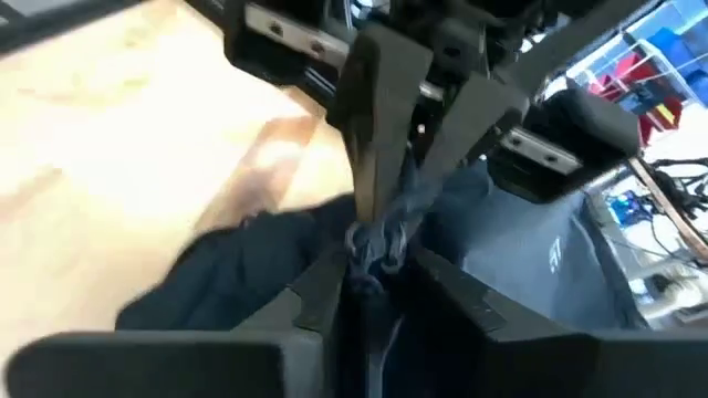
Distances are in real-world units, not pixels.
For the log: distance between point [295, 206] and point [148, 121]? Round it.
approximately 13 cm
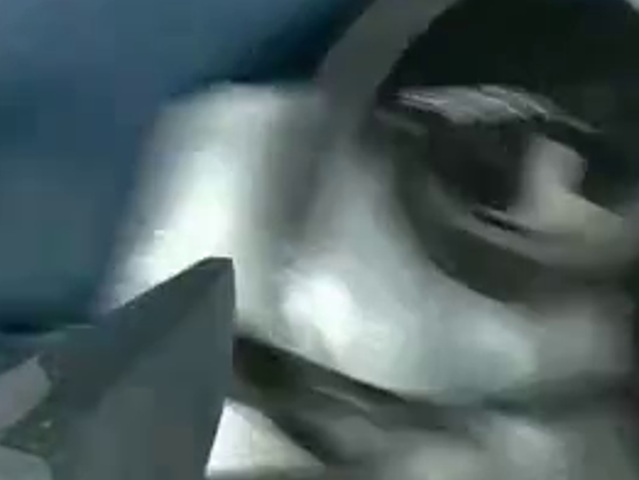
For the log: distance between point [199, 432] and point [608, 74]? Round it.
approximately 11 cm
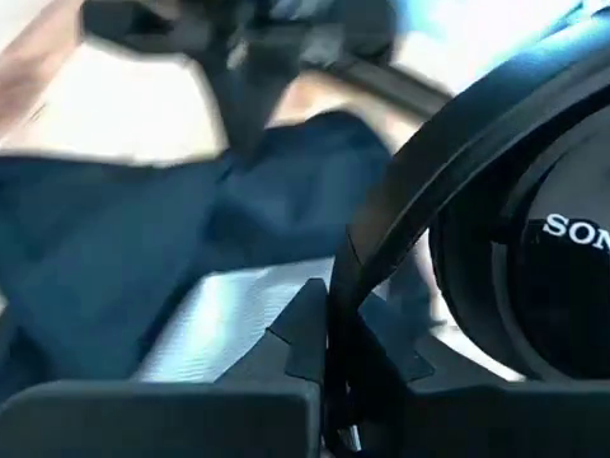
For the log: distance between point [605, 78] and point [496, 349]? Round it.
approximately 8 cm
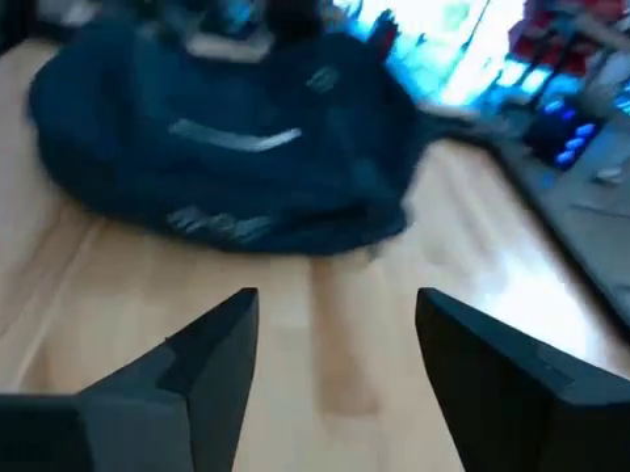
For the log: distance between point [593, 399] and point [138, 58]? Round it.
approximately 45 cm
